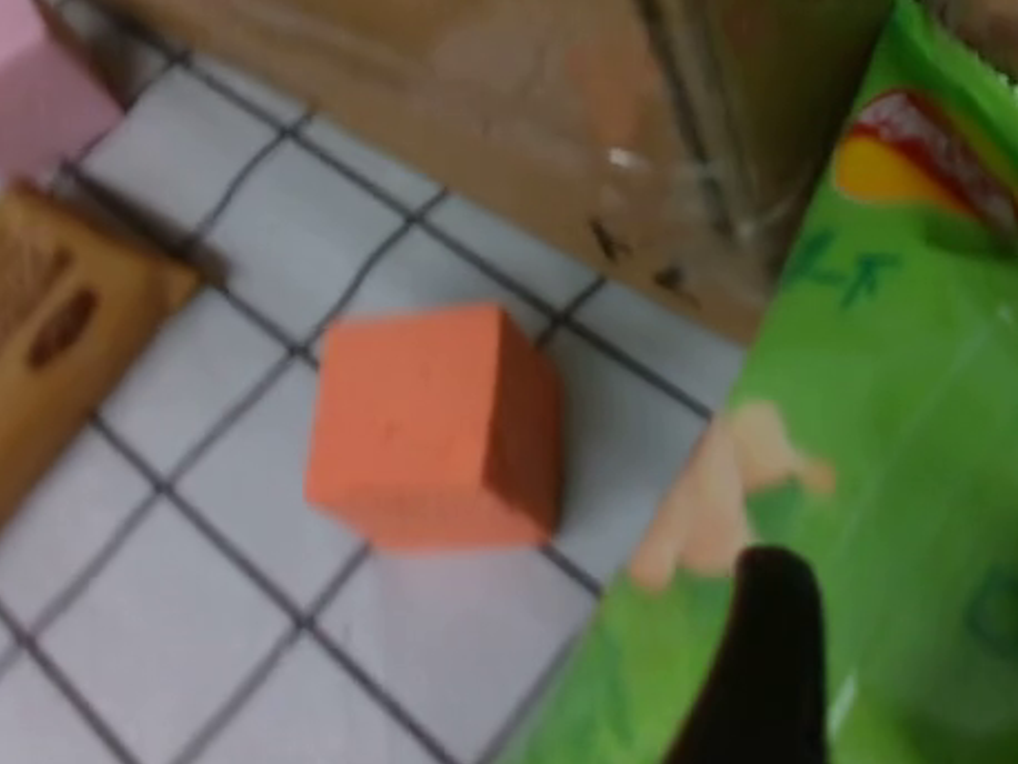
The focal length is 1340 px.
**Question:** How much is the width of the orange block at x=434, y=429 (inches)?
**Answer:** 2 inches

**Question:** Distance of the orange block at x=434, y=429 from the lens (inches)?
**Answer:** 10 inches

**Question:** From where this photo was taken, how far away is the green bag at x=1012, y=456 (inches)?
**Answer:** 7 inches

**Question:** Measure the straight-line distance from the orange block at x=434, y=429 to the green bag at x=1012, y=456. In inches, please.
**Answer:** 4 inches

